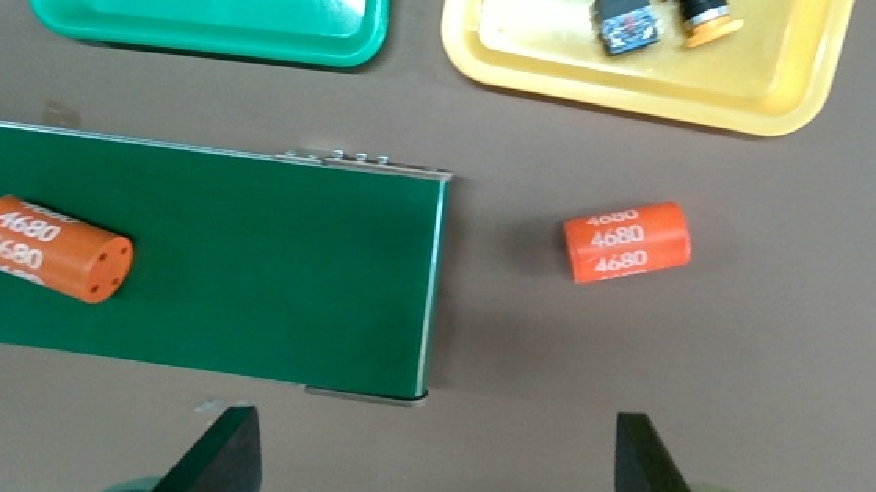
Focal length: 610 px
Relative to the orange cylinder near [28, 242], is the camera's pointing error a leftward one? no
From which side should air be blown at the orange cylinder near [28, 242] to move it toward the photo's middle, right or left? left
